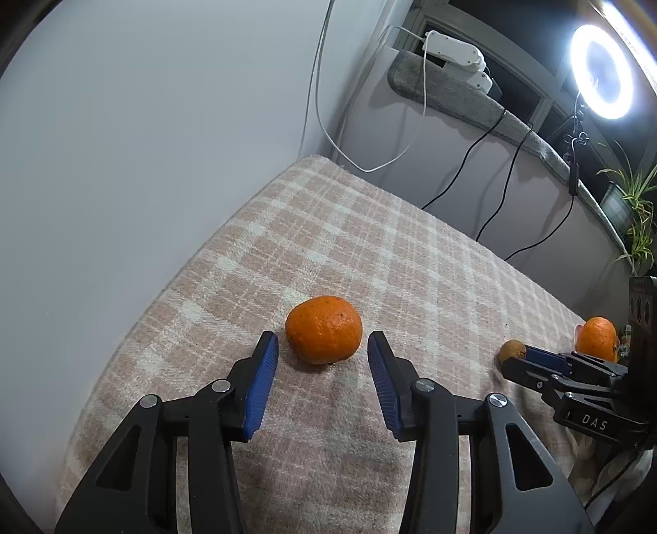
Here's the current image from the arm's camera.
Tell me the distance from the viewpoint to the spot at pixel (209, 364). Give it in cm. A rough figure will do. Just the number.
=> 11
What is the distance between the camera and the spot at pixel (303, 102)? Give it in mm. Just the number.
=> 204
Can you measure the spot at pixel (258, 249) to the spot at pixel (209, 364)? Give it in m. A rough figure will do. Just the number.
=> 0.09
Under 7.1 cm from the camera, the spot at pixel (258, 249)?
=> No.
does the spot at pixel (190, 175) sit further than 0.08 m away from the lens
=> Yes.
